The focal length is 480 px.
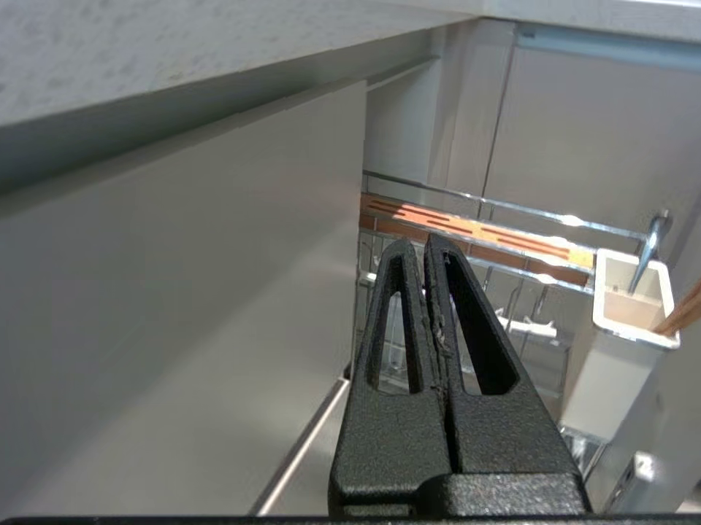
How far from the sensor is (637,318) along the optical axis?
19.30 inches

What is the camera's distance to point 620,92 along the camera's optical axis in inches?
24.23

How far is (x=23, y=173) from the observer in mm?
183

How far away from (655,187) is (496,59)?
29.1 centimetres

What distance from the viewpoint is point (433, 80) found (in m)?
0.658

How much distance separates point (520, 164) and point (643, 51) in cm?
21.4

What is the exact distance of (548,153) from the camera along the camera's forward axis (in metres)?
0.695

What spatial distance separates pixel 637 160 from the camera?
2.114ft

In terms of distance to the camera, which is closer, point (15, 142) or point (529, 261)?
point (15, 142)

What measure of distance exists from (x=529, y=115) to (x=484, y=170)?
10.9 cm

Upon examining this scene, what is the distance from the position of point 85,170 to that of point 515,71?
628 millimetres

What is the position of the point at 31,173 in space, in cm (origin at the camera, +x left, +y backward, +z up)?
(12.0, -18.6, 3.3)

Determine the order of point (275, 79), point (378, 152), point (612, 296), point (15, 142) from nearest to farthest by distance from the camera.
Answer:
point (15, 142) → point (275, 79) → point (612, 296) → point (378, 152)

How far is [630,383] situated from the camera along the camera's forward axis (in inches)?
18.31

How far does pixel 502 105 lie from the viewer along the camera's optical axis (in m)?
0.695

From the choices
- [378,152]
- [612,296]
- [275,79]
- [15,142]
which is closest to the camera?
[15,142]

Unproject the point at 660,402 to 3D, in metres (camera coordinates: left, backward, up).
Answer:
(-0.369, -0.538, -0.168)

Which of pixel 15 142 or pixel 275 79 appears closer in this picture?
pixel 15 142

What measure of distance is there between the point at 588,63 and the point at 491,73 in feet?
0.430

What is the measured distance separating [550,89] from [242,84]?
524mm

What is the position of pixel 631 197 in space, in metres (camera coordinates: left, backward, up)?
(-0.413, -0.671, 0.095)

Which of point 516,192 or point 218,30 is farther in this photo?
point 516,192

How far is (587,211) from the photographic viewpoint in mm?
709
